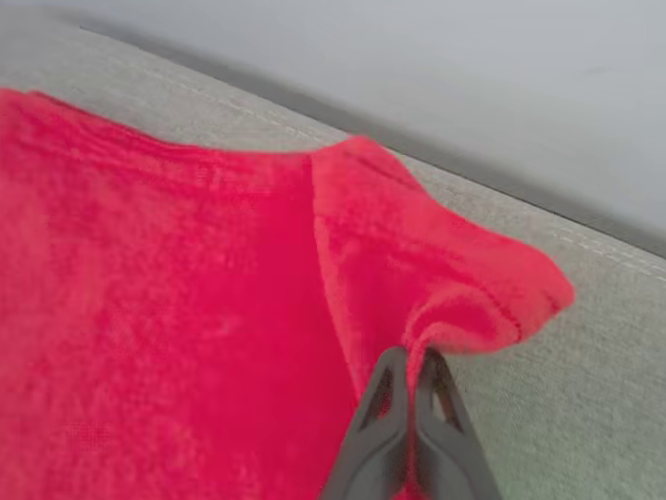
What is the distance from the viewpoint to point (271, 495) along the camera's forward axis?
0.123 metres

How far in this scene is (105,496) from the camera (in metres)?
0.131

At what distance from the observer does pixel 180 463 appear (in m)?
0.132

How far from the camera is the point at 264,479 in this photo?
0.413ft

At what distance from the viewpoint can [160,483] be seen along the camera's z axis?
13.0 centimetres

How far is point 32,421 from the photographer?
0.471ft

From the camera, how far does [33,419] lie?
5.66 inches
